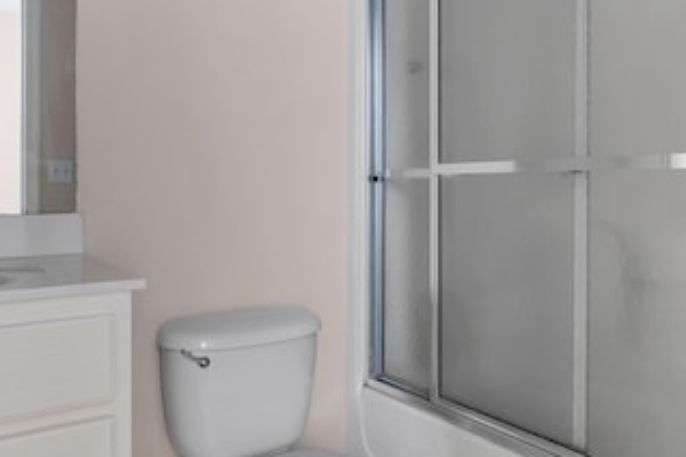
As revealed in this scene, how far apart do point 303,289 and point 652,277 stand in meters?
0.93

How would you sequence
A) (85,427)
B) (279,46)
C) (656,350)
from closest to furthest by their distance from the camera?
(85,427), (656,350), (279,46)

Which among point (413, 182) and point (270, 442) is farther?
point (413, 182)

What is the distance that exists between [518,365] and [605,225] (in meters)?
0.45

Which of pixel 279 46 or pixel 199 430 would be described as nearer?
pixel 199 430

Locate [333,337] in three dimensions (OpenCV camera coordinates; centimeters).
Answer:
(-4, 34, 197)

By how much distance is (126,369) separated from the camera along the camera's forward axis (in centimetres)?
114

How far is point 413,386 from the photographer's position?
1.92m

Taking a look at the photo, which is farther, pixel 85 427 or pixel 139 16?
pixel 139 16

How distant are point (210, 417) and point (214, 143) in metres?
0.71

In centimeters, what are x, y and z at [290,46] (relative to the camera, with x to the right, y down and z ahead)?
(-16, -54, 182)

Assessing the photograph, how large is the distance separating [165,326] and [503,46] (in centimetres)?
118

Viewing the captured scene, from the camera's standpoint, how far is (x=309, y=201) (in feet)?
6.18

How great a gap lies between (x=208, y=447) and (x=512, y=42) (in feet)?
4.34

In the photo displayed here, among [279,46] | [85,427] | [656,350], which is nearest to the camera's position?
[85,427]

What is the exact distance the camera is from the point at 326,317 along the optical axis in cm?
195

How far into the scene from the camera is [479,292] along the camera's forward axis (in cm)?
183

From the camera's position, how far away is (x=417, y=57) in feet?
6.21

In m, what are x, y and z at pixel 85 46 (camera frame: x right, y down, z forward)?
(-0.64, -0.45, 1.48)

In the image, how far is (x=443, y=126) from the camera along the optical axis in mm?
1809

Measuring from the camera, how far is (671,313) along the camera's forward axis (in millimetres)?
1465

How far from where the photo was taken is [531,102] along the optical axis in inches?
65.7

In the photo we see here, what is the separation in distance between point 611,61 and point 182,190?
113 centimetres
